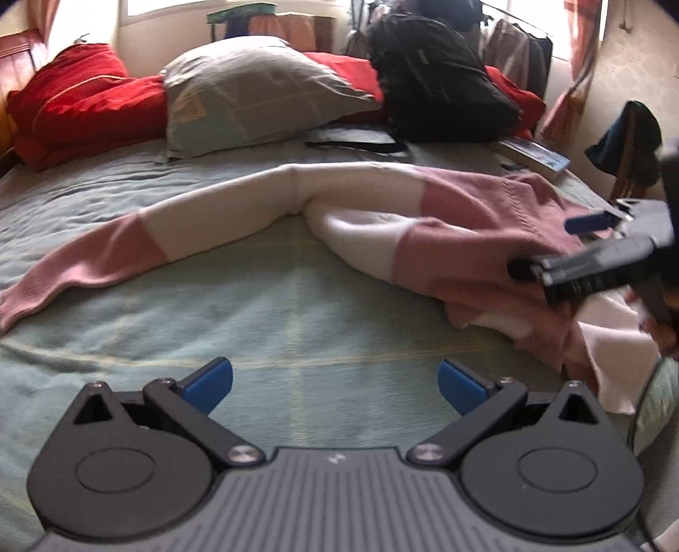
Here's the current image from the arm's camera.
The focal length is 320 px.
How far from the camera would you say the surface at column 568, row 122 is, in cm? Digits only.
149.9
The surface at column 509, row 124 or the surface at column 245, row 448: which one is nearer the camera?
surface at column 245, row 448
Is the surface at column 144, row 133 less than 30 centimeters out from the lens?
Nope
